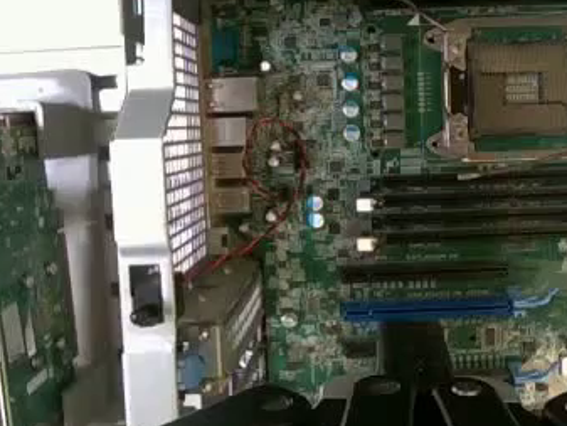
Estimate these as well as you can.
Q1. How distant is the point at (325, 125) from the CPU socket at (522, 86)?
A1. 10.8 centimetres

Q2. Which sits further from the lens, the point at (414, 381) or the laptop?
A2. not in this picture

